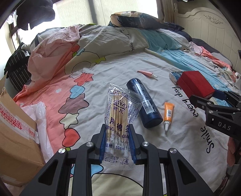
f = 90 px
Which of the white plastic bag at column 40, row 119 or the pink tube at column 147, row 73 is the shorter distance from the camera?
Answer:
The white plastic bag
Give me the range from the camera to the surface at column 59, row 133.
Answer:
Approx. 0.188 m
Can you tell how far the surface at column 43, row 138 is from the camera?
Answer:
Approx. 0.156 m
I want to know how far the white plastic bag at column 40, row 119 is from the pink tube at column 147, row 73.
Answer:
Approx. 0.346 m
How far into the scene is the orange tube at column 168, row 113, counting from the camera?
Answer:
Approx. 0.171 m
